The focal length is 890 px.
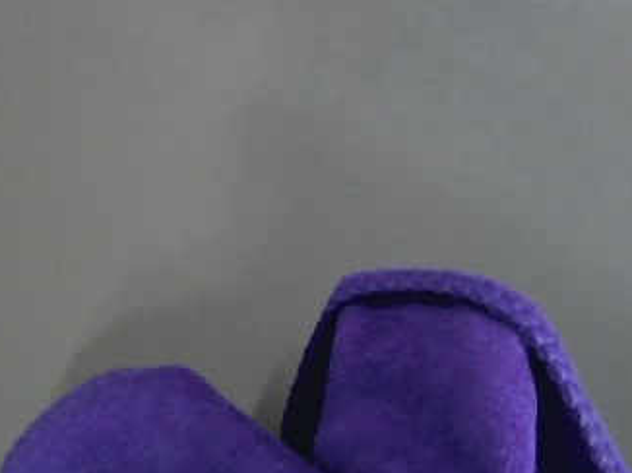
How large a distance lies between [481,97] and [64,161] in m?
0.114

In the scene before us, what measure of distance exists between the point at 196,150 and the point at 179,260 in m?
0.030

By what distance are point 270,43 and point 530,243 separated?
0.089 metres

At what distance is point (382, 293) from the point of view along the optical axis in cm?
19.9

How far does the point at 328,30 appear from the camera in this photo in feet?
0.804

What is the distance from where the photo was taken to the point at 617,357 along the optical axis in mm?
238

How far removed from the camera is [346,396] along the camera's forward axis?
186 mm

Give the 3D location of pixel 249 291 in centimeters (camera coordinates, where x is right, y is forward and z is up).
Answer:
(-1.8, 23.5, -1.4)

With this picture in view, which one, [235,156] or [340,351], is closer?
[340,351]

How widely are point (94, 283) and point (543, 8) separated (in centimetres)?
14.4

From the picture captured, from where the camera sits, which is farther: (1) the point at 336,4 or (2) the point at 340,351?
(1) the point at 336,4

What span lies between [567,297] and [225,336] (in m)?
0.091

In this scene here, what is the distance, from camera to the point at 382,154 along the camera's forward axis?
24.1cm

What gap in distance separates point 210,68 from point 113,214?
0.047m

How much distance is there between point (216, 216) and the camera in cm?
23.7

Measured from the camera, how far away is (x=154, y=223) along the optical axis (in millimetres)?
235

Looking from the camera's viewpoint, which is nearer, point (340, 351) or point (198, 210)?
point (340, 351)

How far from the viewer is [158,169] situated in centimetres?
23.7

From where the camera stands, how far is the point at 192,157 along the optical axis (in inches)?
9.38

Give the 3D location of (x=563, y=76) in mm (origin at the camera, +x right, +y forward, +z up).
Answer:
(68, 247, 44)

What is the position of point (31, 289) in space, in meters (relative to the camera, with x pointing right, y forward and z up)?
(-0.074, 0.231, -0.014)
